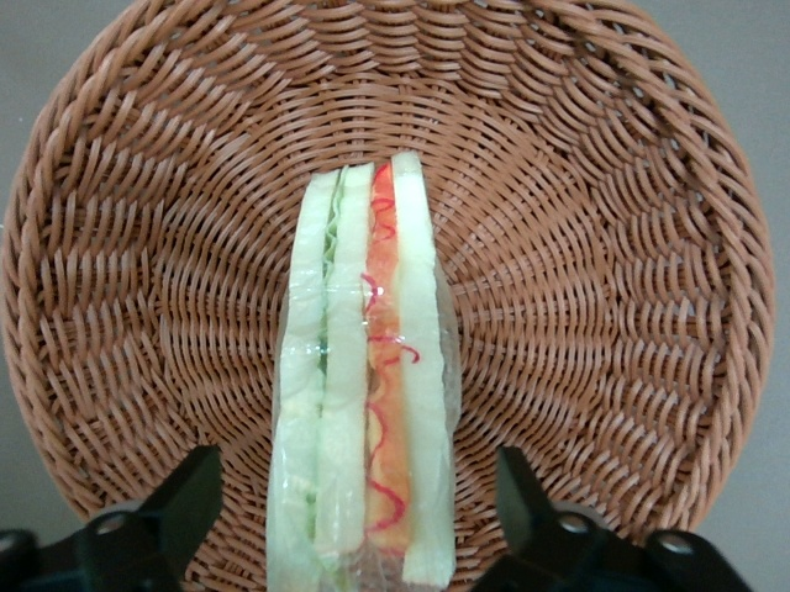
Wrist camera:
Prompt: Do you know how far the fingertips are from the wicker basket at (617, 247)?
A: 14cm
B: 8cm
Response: A

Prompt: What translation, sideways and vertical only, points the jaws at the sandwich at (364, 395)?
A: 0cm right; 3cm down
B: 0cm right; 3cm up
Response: B

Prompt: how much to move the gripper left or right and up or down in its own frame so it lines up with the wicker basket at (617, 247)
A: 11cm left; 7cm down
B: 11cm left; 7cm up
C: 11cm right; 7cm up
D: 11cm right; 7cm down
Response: C

